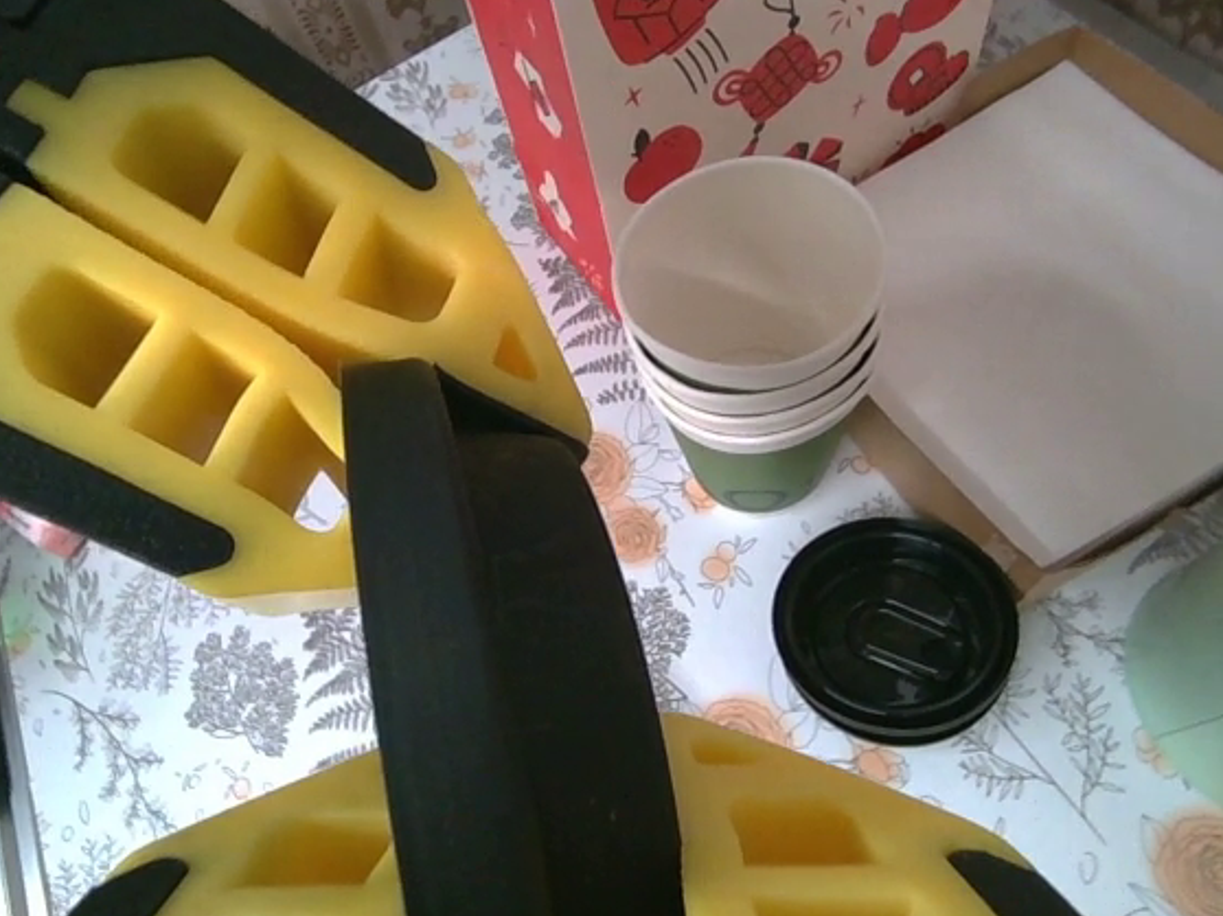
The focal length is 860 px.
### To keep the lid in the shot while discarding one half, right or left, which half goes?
left

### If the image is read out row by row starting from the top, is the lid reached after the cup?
yes

